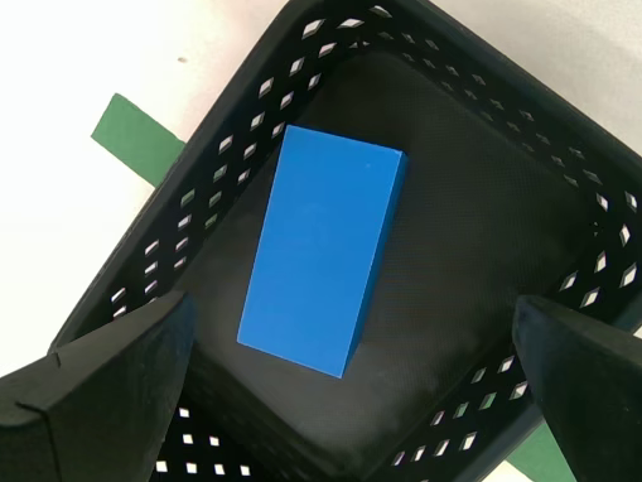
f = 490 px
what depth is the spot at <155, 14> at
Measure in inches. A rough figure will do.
It's roughly 9 inches from the lens.
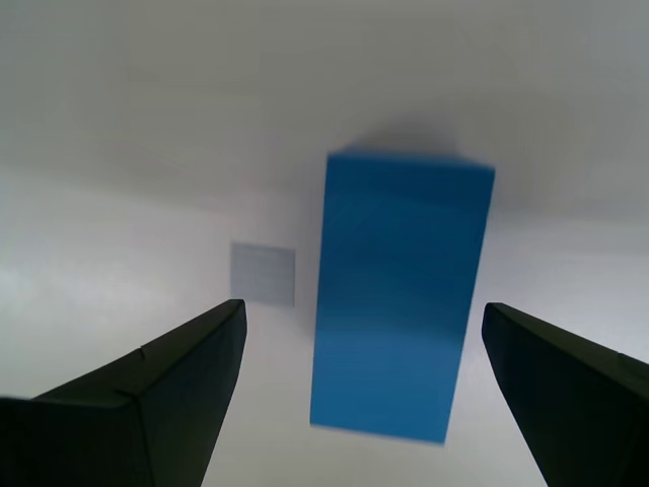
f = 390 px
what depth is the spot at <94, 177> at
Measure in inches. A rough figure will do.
It's roughly 6 inches from the lens.
